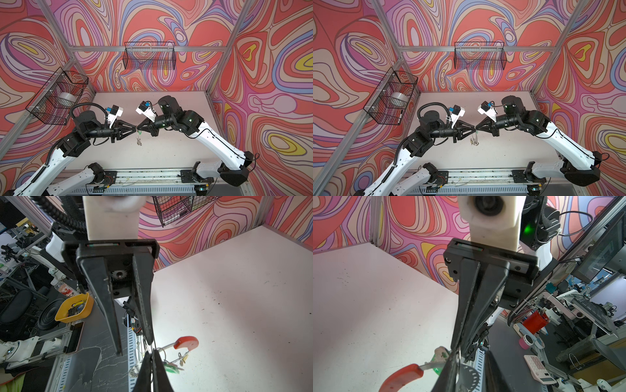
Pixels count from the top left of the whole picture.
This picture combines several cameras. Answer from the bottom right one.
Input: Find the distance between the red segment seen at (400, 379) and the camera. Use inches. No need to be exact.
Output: 5 inches
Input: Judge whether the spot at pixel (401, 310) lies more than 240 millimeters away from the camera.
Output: yes
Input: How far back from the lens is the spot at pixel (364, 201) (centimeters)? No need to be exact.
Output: 62 centimeters
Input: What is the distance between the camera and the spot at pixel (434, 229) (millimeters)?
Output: 681 millimeters
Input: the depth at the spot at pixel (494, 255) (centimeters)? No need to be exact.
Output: 13 centimeters
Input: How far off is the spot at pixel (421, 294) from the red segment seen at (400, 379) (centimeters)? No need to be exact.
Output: 56 centimeters
